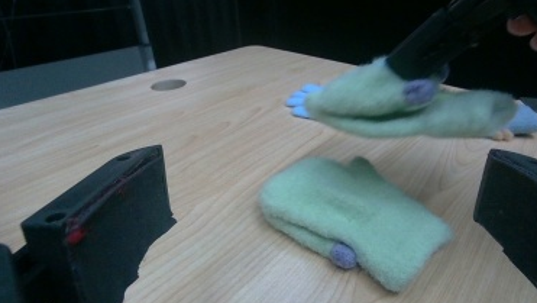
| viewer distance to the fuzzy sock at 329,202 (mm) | 203 |
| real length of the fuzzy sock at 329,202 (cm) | 10.7 |
